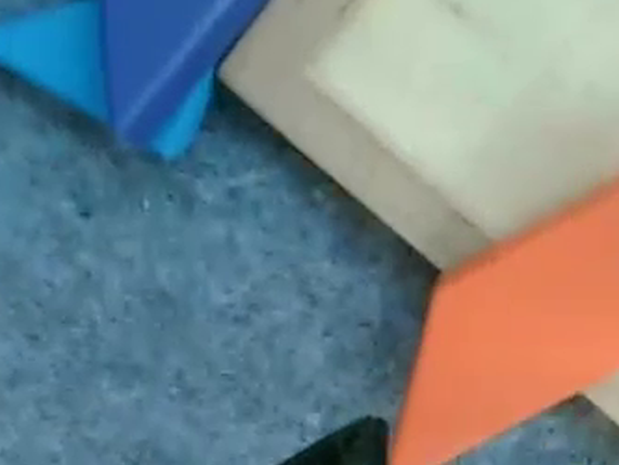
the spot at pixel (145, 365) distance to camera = 152 mm
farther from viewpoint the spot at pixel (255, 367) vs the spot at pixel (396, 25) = The spot at pixel (255, 367)
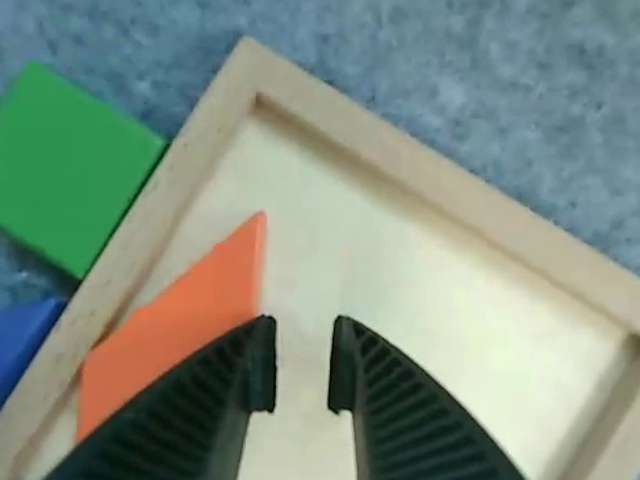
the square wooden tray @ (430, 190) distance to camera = 129 mm
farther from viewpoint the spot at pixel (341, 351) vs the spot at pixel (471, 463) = The spot at pixel (341, 351)
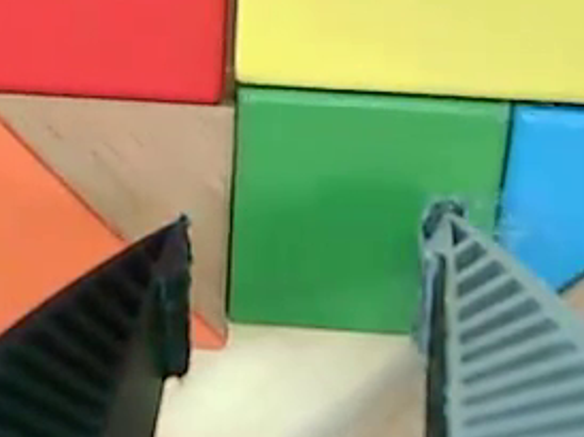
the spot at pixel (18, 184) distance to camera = 130 mm
